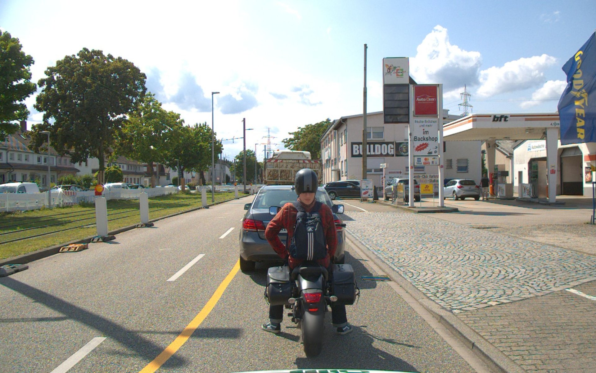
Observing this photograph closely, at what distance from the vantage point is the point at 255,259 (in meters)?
7.99

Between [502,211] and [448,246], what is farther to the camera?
[502,211]

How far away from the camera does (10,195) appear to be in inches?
1050

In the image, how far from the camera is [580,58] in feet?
55.5

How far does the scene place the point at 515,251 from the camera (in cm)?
1014

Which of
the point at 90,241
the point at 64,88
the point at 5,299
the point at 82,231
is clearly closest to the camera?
the point at 5,299

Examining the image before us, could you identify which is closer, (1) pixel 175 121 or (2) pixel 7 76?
(2) pixel 7 76

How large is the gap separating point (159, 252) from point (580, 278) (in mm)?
8378

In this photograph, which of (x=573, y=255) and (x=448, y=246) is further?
(x=448, y=246)

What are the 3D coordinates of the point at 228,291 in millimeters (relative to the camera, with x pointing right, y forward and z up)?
(-1071, 7229, -1486)

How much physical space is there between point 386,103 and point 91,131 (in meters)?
24.6

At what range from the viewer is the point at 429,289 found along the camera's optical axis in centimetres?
723

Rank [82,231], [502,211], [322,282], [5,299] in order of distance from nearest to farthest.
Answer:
1. [322,282]
2. [5,299]
3. [82,231]
4. [502,211]

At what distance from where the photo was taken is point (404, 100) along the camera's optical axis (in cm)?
2549

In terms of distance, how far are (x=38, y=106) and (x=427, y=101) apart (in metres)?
31.2

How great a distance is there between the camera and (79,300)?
6745 millimetres

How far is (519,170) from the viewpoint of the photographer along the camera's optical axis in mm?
49111

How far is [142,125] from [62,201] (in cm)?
2444

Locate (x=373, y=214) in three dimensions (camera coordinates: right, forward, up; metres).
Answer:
(3.16, 22.47, -1.33)

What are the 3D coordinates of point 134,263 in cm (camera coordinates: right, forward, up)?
(-334, 995, -151)

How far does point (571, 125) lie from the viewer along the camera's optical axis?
685 inches

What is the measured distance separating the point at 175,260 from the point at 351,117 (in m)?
41.1

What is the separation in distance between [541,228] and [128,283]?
11.9 meters
